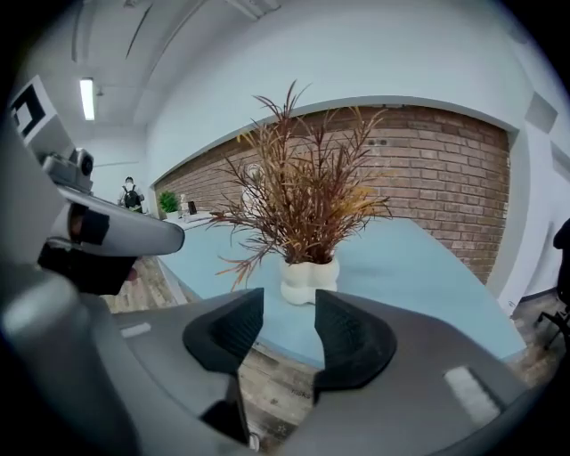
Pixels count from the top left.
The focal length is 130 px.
Input: Locate a lumpy white pot and estimate the distance from the camera (centimetres). Answer "N/A" if you can't see it.
Output: column 311, row 279, 17 cm
Input: Please determine whether point column 271, row 263 is closer to the camera than point column 280, row 344. Reply YES or NO.
Output: NO
